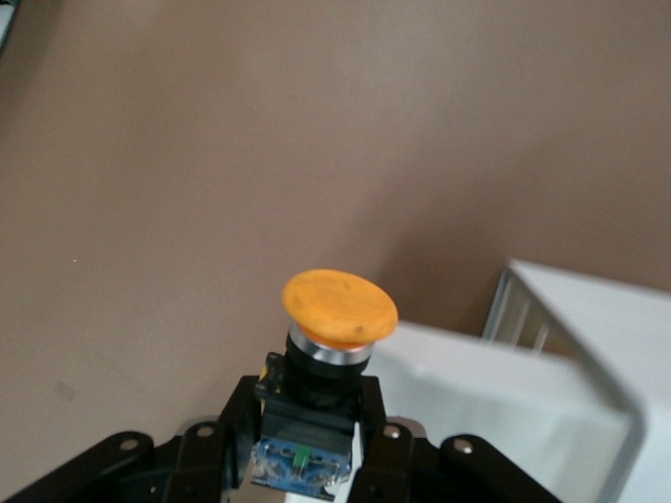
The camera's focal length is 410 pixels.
What's the camera's distance to the orange-yellow cap? Tell me briefly.

Around 13.3 centimetres.

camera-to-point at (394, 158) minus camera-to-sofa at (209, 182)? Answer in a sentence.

No sofa in view, so I can't say.

